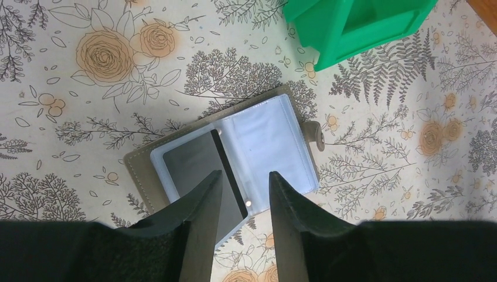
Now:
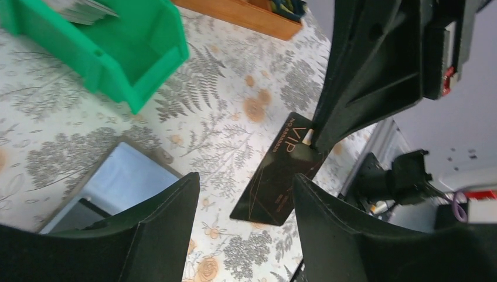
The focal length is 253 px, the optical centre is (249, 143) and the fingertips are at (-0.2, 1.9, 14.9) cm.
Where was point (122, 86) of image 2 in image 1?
[334, 29]
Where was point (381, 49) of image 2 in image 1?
out of view
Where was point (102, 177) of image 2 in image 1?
[245, 119]
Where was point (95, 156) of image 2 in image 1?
[249, 92]
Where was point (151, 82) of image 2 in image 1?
[358, 43]
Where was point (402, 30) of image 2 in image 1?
out of view
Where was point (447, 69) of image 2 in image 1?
out of view
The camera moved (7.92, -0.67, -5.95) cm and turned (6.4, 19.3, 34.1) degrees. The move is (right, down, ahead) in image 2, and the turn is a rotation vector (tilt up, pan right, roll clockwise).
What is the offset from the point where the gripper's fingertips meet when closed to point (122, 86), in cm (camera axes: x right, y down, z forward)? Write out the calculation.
Match in image 1: (334, 29)
Lens distortion: small
Without the rotation = (334, 29) rotated by (-6.4, -19.3, -34.1) degrees = (184, 59)
Disparity in x = 184 - 122 = 62 px
Pixels from centre = 184 - 249 = -65 px
Depth = (focal length * move right - pixels from centre * move ahead) / disparity = (253 * 7.92 - (-65) * (-5.95)) / 62 = (2003.76 - 386.75) / 62 = 1617.01 / 62 = 26.1 cm
Right of the camera ~ -13.3 cm
Down from the camera ~ -5.9 cm
From the fingertips = (right, down, depth) - fingertips = (-13.3, -5.9, 26.1) - (-0.2, 1.9, 14.9) = (-13.1, -7.8, 11.2) cm
Would closing now pinch that exact spot? no
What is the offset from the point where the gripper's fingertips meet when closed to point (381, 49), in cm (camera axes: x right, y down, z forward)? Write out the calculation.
Match in image 1: out of view, so can't triangulate
Depth ~ 15.1 cm
Right of the camera ~ 8.0 cm
Down from the camera ~ -5.7 cm
From the fingertips = (right, down, depth) - fingertips = (8.0, -5.7, 15.1) - (-0.2, 1.9, 14.9) = (8.2, -7.6, 0.2) cm
Would closing now pinch that exact spot? no
